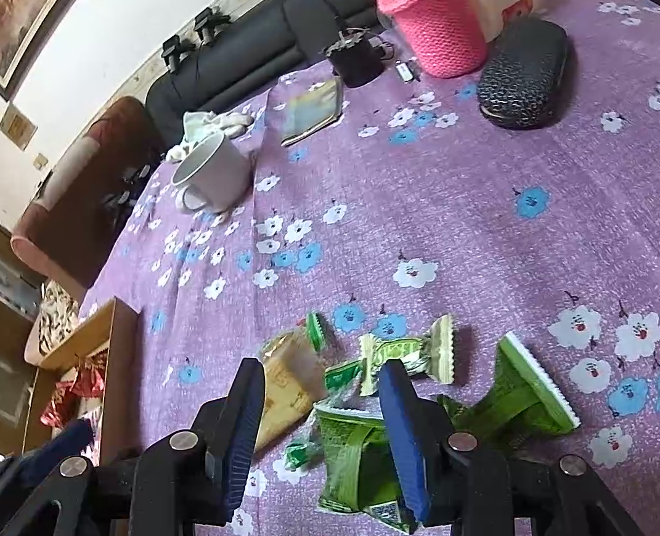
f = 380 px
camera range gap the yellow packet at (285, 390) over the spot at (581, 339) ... 59 mm
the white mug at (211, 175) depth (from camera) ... 387 mm
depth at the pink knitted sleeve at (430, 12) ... 278 mm
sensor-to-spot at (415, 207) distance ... 257 mm
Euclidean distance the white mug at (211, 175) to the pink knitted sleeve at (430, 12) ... 279 mm
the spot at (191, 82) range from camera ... 1385 mm
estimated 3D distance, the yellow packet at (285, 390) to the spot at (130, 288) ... 339 mm
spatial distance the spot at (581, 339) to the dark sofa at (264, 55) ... 1461 mm
